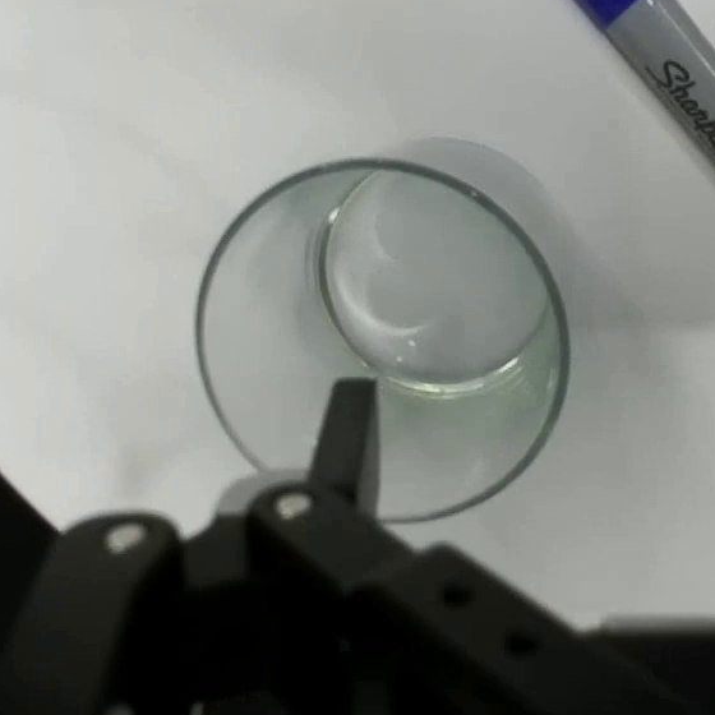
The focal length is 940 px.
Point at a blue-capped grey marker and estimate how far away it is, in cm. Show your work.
Location: (673, 58)
Edge pixels: (639, 76), (699, 28)
Span in the image = √((699 - 639)² + (76 - 28)²) = 77 px
Actual span ≈ 1.9 cm
Distance = focal length × actual span / span in the image = 940 × 1.9 / 77 = 23.2 cm
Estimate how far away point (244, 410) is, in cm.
30.3
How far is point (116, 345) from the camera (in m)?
0.303
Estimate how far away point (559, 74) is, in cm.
26.4
